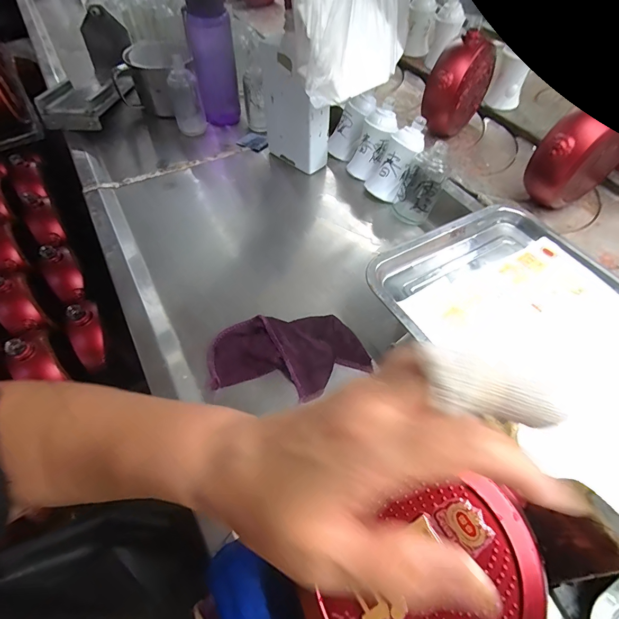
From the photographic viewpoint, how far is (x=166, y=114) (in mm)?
715

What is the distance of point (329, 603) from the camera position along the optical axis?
20.0 centimetres

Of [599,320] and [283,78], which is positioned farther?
[283,78]

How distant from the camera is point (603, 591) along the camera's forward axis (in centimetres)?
27.2

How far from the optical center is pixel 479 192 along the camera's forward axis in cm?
54.4

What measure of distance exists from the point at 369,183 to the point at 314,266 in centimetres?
23.1

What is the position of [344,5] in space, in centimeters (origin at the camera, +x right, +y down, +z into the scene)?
(3.6, -31.5, 37.3)

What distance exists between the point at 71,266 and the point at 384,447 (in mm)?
678

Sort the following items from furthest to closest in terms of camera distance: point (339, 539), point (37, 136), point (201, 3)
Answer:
point (37, 136) > point (201, 3) > point (339, 539)

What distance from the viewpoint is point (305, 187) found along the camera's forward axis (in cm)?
66.0

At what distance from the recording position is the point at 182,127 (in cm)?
69.5

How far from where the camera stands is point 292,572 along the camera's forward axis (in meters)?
0.133

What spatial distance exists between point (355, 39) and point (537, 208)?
1.133 feet

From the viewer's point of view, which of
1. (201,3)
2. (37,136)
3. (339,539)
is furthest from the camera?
(37,136)

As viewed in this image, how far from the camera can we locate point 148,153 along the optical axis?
0.656 m

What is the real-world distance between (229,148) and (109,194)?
0.737ft

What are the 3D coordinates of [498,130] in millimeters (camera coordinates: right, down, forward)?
(340, -321, 647)

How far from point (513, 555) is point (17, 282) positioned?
72.0cm

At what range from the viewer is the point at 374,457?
0.427 feet

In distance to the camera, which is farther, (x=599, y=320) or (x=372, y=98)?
(x=372, y=98)

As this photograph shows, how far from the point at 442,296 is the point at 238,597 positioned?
322mm

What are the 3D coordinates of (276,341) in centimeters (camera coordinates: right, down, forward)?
(-3.6, 3.5, 39.7)

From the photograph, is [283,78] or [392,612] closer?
[392,612]
